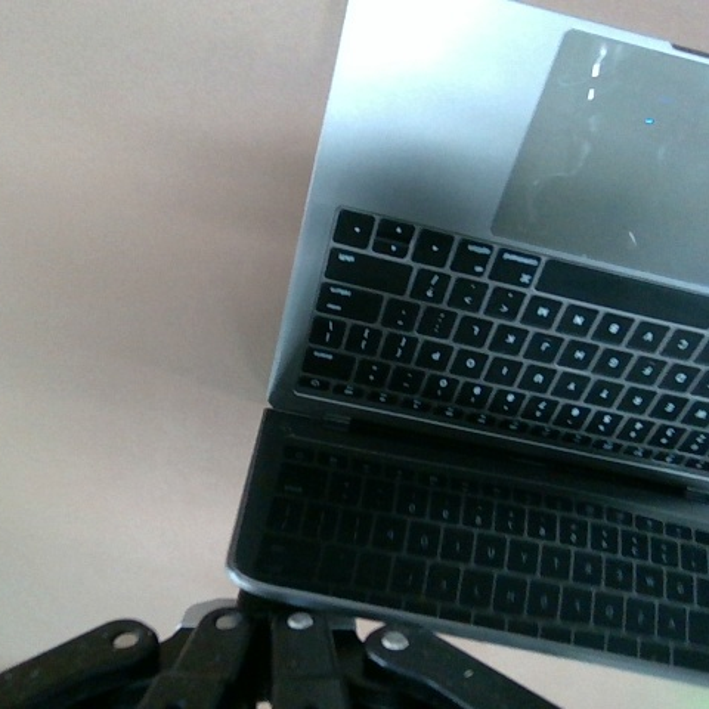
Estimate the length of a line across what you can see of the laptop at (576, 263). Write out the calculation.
Actual span ≈ 26.2 cm
Endpoints: (501, 641), (623, 31)
Apparent span = √((623 − 501)² + (641 − 31)²) = 622 px
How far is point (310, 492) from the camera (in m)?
0.289
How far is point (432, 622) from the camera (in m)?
0.255
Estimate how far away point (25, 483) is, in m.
0.366
